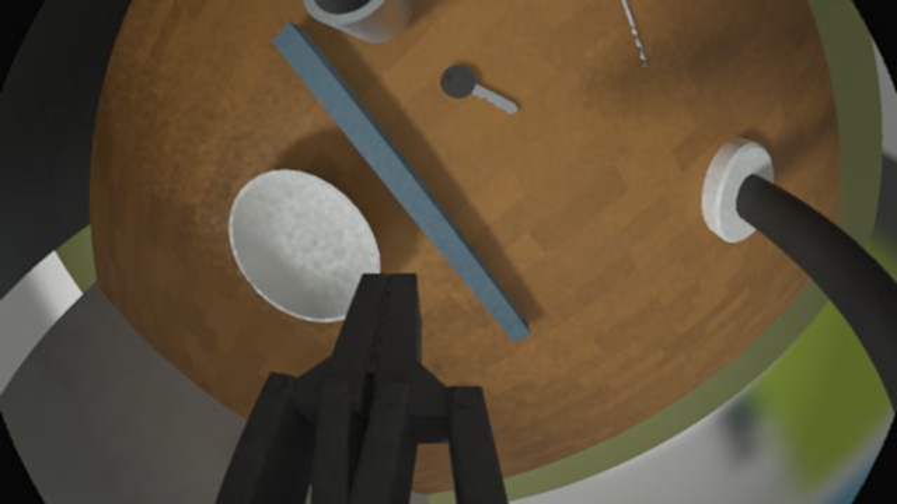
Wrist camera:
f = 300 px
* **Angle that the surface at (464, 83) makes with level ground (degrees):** 0
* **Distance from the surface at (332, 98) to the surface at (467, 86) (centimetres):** 8
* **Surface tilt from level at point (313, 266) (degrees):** 1
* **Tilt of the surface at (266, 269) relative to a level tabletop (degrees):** 46
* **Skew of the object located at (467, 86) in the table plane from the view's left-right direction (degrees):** 16
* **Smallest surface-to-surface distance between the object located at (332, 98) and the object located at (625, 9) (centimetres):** 16
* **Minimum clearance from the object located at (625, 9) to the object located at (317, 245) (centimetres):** 20
